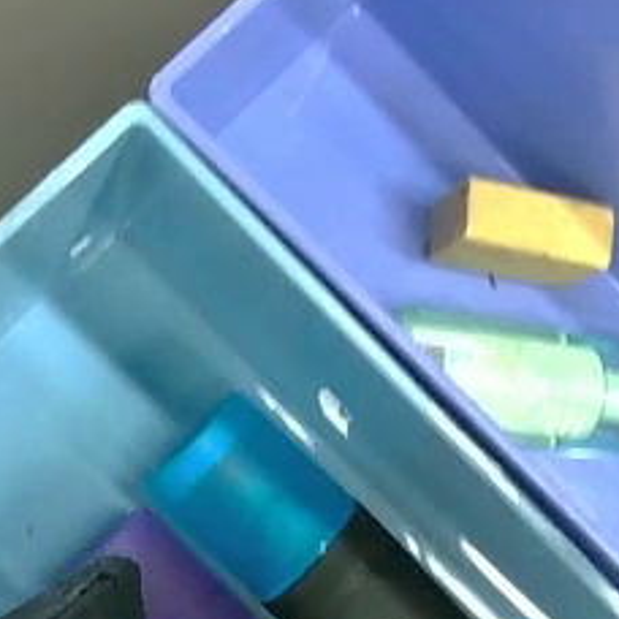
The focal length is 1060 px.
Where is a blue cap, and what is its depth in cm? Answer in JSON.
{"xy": [240, 490], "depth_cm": 19.7}
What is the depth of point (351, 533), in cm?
20.5
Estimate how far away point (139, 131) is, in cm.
14.4
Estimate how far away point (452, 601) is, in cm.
21.5
